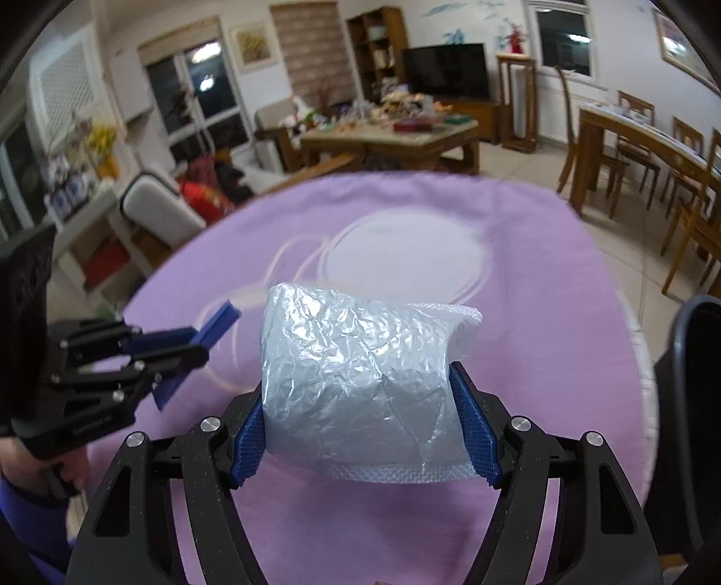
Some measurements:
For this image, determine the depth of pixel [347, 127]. Roughly 1.97 m.
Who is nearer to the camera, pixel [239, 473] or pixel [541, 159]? Pixel [239, 473].
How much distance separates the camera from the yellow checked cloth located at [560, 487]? No yellow checked cloth visible.
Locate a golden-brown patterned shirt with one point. Not in frame.
